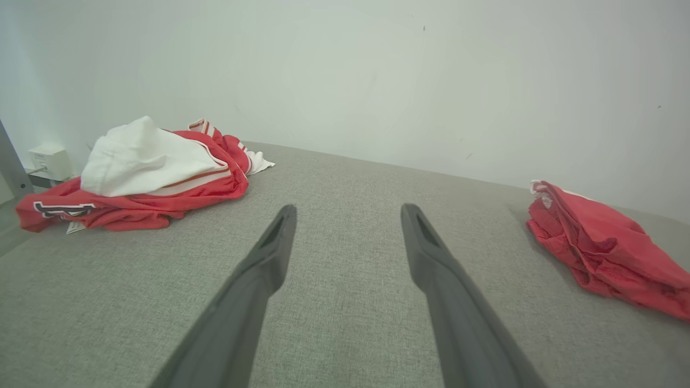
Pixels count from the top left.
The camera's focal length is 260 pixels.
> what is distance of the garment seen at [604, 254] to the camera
Close to 9.4 inches.
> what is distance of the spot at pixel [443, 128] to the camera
Close to 24.1 inches.
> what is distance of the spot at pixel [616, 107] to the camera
Close to 21.7 inches.
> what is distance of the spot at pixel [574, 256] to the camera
Close to 10.7 inches.
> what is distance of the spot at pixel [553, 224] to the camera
Close to 11.8 inches.
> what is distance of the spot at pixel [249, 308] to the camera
Close to 2.6 inches.
